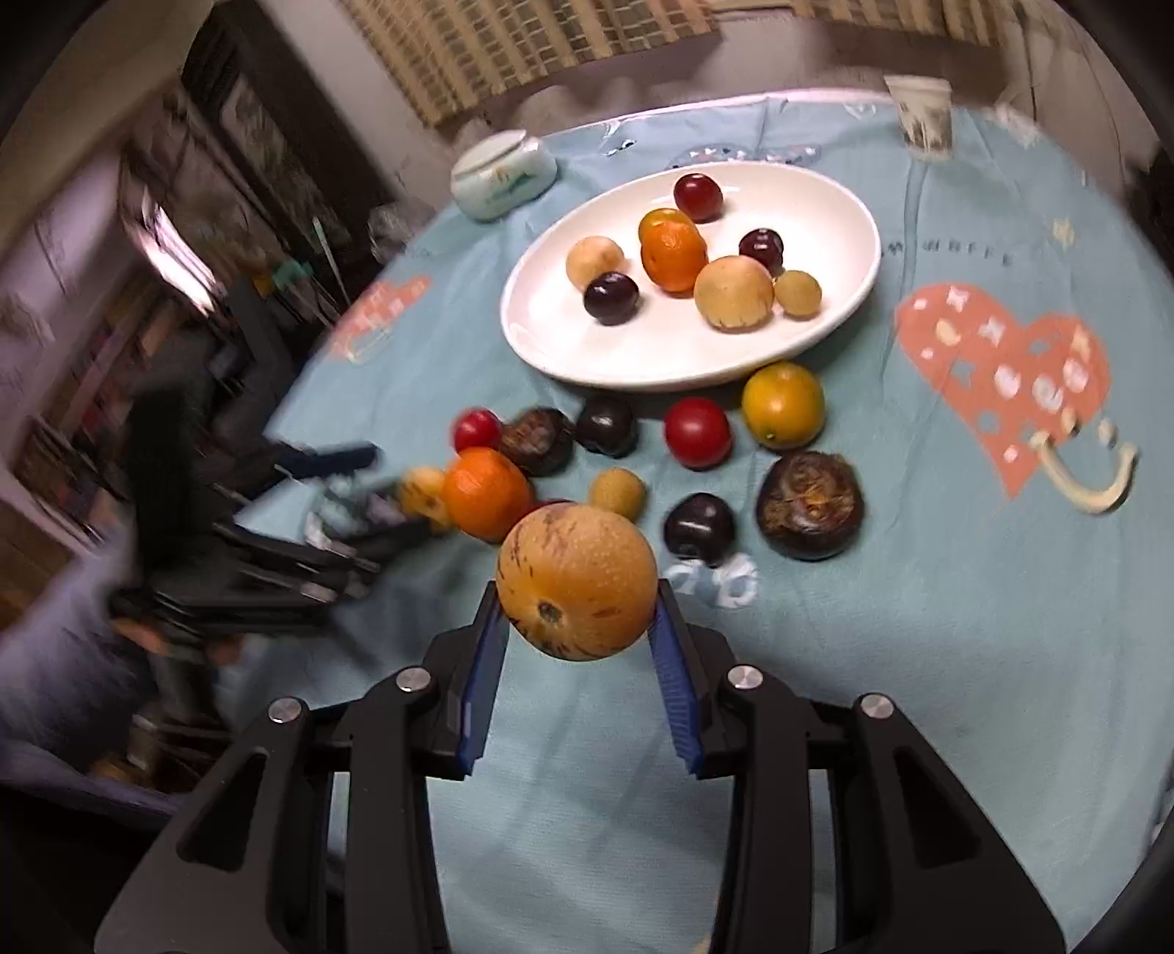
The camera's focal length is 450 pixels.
Prompt: A list sorted from nearest to farthest from the camera puts the orange at (486, 494) before the large tan-orange round fruit at (577, 571). Is that order wrong or correct?
Response: wrong

Prompt: If the large tan-orange round fruit at (577, 571) and the red tomato at (698, 435) swapped places, would the large tan-orange round fruit at (577, 571) look smaller to the camera afterward?
Response: yes

Prompt: Which direction should a lid resting on the red tomato at (698, 435) be shifted in the image to cover the orange at (486, 494) instead, left or right?
Response: left

